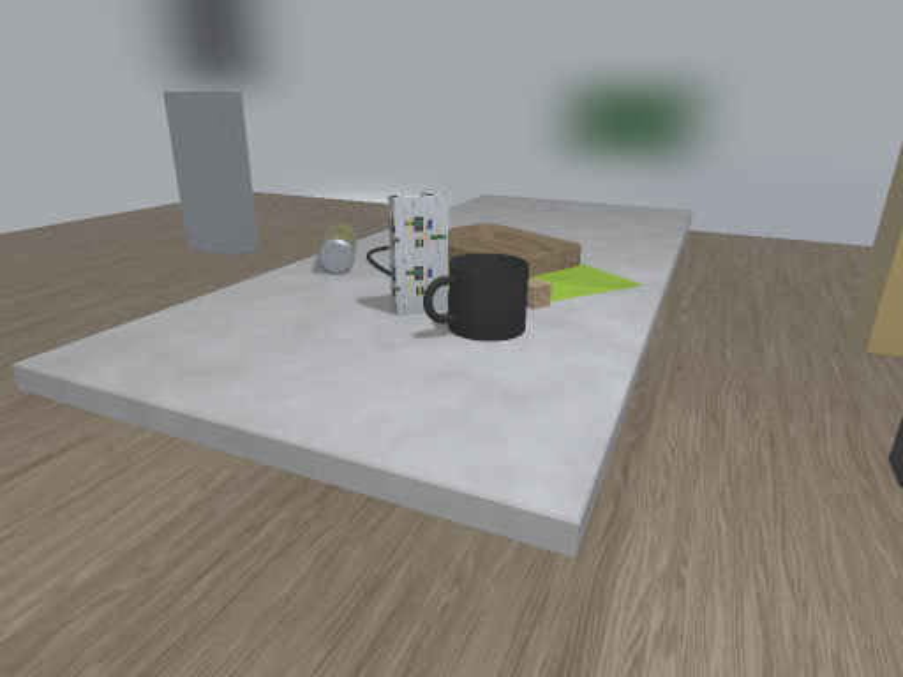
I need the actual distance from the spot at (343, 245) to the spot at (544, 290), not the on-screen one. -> 30.6 centimetres.
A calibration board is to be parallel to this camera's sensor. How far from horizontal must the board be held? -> 68°.
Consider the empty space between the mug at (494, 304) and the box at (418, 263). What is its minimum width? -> 3.1 centimetres.
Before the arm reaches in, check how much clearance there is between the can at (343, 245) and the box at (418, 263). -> 17.2 centimetres.
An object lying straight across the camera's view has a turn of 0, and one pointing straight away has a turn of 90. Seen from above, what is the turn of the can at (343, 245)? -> 83°.
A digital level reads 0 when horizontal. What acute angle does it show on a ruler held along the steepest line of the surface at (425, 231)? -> 90°.
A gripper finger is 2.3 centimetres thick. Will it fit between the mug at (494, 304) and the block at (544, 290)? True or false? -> True.
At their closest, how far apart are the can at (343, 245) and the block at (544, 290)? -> 26.1 centimetres.
